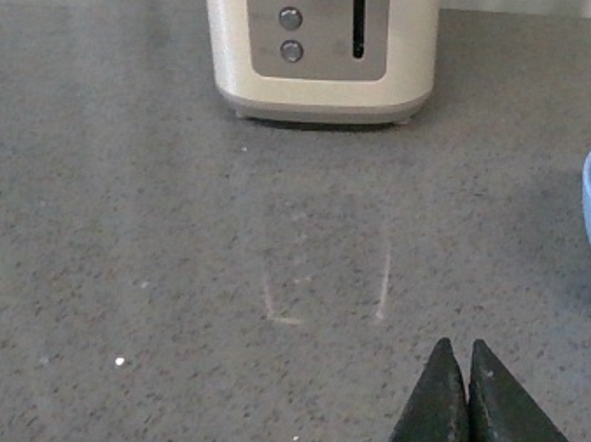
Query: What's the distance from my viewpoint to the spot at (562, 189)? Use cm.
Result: Estimated at 40.9 centimeters.
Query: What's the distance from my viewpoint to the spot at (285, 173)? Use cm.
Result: Estimated at 43.7 centimeters.
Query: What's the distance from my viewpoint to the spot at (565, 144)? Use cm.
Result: Estimated at 45.2 centimeters.
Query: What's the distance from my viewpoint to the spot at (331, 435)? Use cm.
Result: Estimated at 27.6 centimeters.
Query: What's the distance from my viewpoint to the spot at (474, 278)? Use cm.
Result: Estimated at 34.8 centimeters.
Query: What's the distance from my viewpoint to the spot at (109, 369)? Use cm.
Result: Estimated at 31.1 centimeters.
